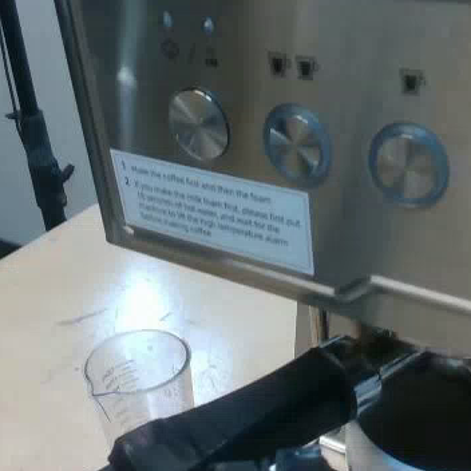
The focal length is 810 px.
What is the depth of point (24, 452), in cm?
51.7
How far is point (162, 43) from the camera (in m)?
0.21
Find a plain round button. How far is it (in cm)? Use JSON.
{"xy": [196, 115], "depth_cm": 21.5}
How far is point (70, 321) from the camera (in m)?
0.63
